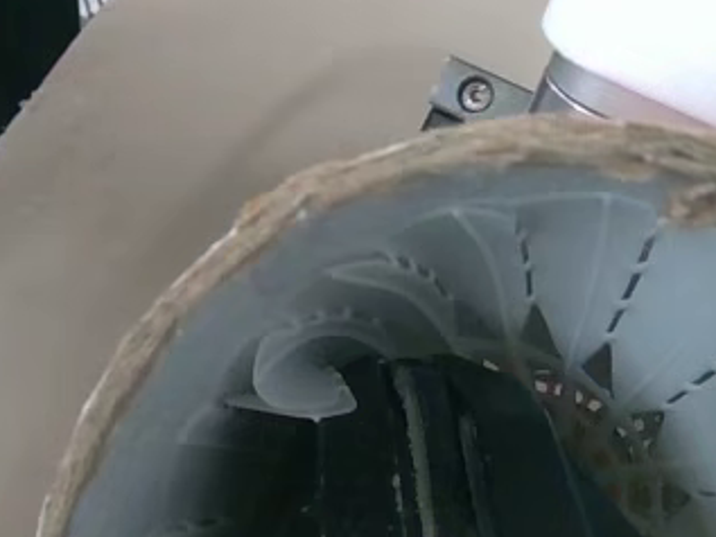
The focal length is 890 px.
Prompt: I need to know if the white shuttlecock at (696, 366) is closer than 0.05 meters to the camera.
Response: No

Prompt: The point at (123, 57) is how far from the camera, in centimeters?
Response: 29.0 centimeters

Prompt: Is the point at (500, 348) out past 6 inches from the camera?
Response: No

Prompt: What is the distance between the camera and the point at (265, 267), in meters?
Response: 0.068 meters

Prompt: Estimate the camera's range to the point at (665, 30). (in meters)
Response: 0.086 meters

